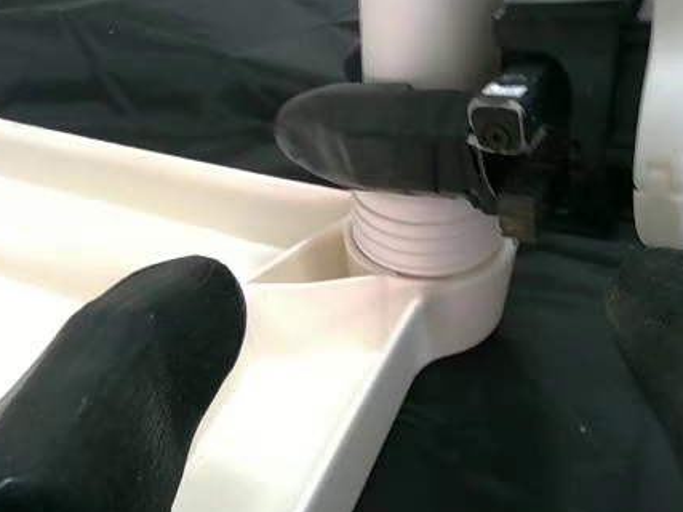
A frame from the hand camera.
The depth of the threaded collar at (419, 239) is 178 millimeters.
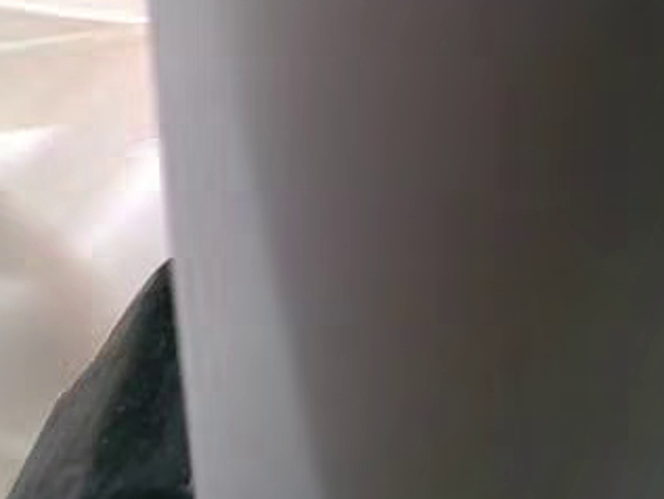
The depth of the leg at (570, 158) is 47 millimeters.
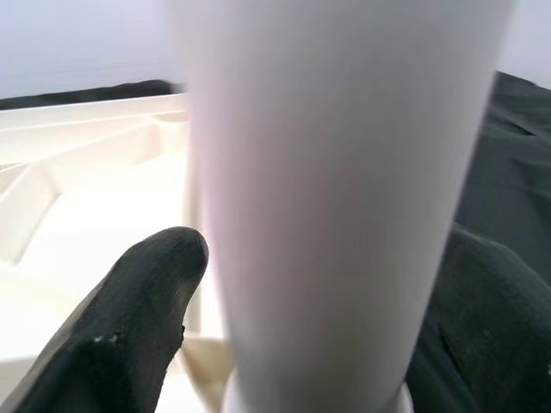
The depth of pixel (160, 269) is 71 millimeters.
